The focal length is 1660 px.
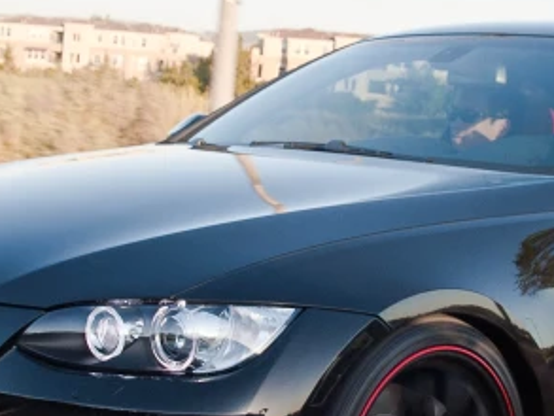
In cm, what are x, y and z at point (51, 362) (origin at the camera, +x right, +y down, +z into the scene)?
(-47, 32, 348)

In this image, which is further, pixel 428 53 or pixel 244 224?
pixel 428 53

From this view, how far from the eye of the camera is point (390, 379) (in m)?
3.75

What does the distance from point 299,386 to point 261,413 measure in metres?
0.11

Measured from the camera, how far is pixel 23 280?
3.63 meters

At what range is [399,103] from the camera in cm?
516

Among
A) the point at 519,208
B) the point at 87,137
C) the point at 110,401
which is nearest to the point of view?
the point at 110,401

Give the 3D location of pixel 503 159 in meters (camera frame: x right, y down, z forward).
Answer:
(0.64, -0.14, 4.66)

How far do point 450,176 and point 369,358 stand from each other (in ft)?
2.86

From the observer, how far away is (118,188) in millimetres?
4301

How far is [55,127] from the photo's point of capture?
62.7 feet

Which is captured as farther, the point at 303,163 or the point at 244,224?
the point at 303,163

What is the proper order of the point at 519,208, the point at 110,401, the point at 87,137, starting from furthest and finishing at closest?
the point at 87,137 → the point at 519,208 → the point at 110,401

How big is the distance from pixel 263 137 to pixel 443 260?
4.91 feet

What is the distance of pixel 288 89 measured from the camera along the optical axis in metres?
5.72

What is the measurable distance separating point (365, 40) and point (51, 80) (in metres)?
15.4

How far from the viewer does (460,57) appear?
5.29 m

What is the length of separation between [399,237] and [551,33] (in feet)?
5.68

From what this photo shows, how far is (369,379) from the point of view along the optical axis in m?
3.66

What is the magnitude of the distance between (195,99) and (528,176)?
16.7 meters

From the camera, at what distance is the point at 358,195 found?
4.10 meters

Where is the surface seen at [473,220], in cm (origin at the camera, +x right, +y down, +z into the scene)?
(48, 3, 407)

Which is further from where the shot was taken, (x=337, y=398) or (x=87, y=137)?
(x=87, y=137)
